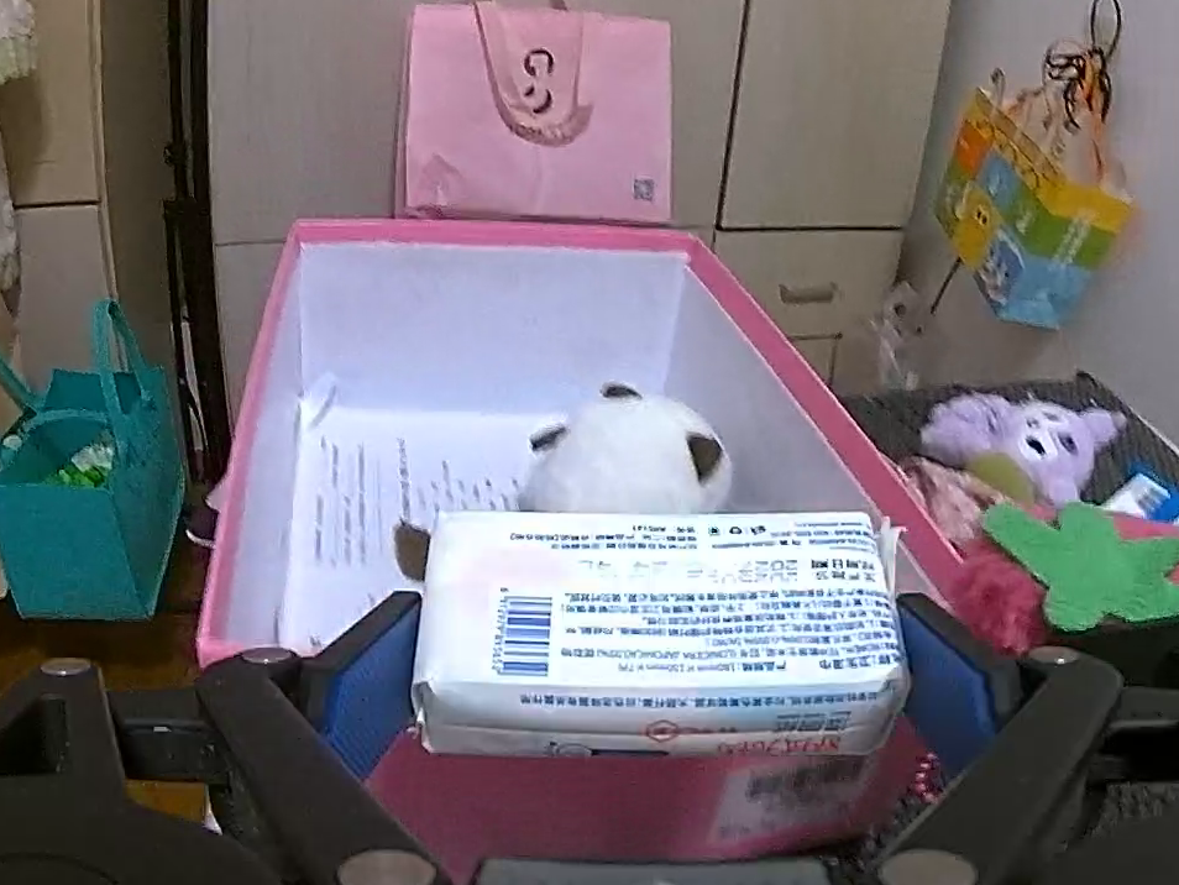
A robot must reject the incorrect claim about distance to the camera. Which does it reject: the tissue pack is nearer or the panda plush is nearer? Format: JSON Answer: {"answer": "the panda plush is nearer"}
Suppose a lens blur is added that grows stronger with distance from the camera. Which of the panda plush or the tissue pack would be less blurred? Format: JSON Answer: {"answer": "the tissue pack"}
